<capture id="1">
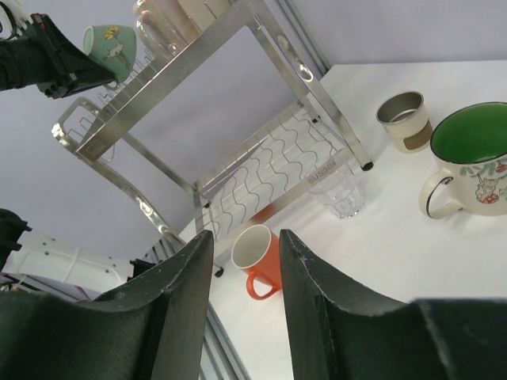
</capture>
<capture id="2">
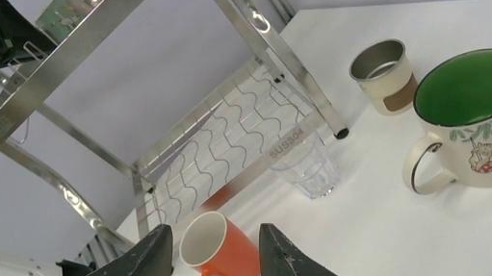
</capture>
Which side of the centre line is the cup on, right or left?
right

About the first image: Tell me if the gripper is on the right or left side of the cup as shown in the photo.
left

